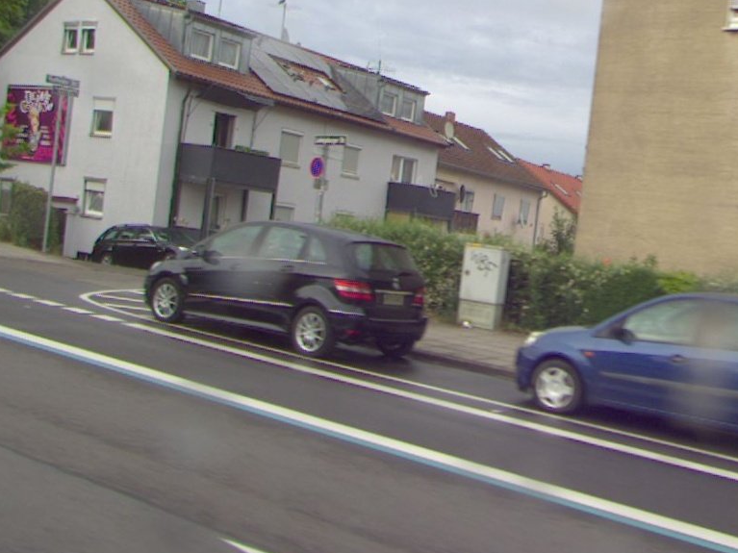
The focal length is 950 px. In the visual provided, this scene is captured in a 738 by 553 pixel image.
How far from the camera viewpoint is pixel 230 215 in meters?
35.4

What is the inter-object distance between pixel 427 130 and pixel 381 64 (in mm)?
8781

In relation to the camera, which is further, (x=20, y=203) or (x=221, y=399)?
(x=20, y=203)

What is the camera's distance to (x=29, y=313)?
13.4m

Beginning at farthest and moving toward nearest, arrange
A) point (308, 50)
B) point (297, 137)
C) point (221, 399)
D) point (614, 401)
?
point (308, 50)
point (297, 137)
point (614, 401)
point (221, 399)

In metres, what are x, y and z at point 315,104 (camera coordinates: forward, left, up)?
(37.72, 1.98, 6.43)

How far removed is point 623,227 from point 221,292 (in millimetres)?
9260

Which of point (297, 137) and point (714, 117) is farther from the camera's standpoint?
point (297, 137)

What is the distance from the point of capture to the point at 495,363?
1313 cm

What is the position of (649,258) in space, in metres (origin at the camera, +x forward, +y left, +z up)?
(17.01, -5.19, 0.33)

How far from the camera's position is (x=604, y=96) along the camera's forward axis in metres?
19.2

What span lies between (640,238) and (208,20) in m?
21.8

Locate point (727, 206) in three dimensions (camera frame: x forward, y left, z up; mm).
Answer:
(17252, -6824, 1289)

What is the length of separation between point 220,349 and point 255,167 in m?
22.5

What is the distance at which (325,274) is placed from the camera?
11.8 m

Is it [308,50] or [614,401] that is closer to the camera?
[614,401]

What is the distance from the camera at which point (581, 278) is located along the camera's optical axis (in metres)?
15.8

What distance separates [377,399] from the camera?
31.9ft

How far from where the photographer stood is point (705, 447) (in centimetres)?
889

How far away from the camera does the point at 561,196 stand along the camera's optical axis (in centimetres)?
6370

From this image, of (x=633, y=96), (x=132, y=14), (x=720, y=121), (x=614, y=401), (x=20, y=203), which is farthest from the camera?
(x=132, y=14)

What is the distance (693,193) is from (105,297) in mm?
10798

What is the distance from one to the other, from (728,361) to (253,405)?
437 centimetres
